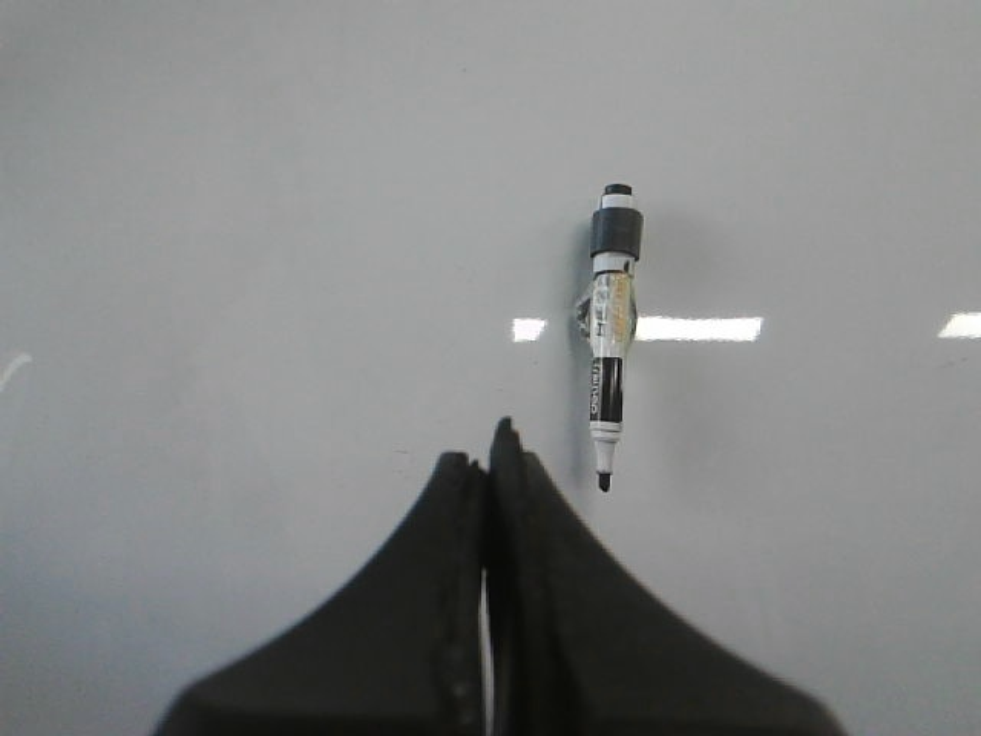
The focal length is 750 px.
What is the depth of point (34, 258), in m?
0.355
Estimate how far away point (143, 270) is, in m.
0.357
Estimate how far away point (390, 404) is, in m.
0.356
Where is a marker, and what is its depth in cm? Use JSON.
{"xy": [618, 223], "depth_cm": 34.1}
